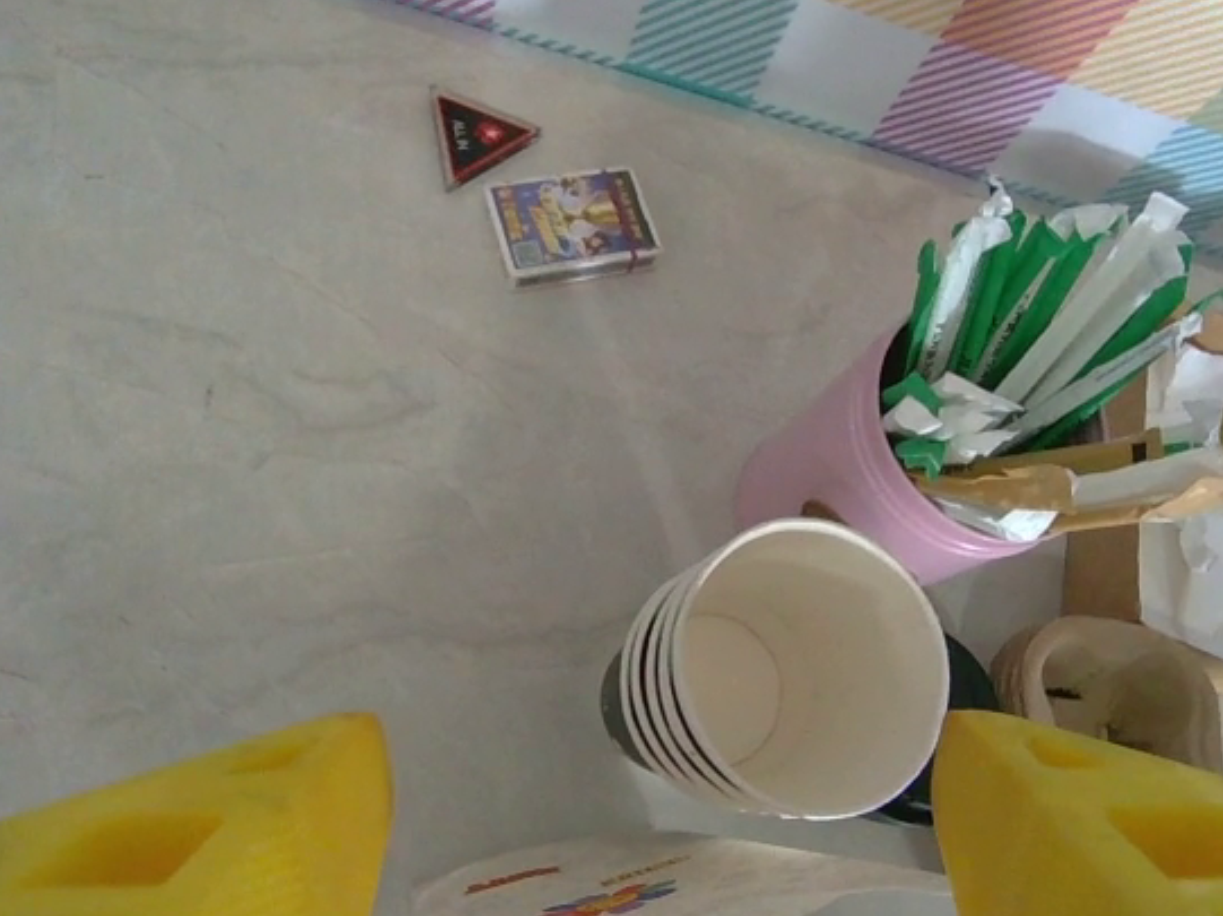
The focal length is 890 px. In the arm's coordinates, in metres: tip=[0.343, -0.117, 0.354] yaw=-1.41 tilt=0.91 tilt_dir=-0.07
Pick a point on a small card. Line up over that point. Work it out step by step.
Small card: pixel (579, 225)
Spot straight below the gripper: (439, 813)
Error right in the picture ≈ 0.047 m
Error up in the picture ≈ 0.298 m
Picture right, in the arm's axes = (cos(yaw), sin(yaw)) = (cos(-1.41), sin(-1.41)) = (0.160, -0.987)
Picture up, in the arm's axes = (-sin(yaw), cos(yaw)) = (0.987, 0.160)
Move = error right × picture right + error up × picture up = 0.047 × (0.160, -0.987) + 0.298 × (0.987, 0.160) = (0.302, 0.001) m
Goal = tip + move = (0.343, -0.117) + (0.302, 0.001) = (0.645, -0.116) m
Length of the move = √(0.302² + 0.001²) = 0.302 m
Lined up before moving (within 0.02 m)? 0.302 ≥ 0.02, so no
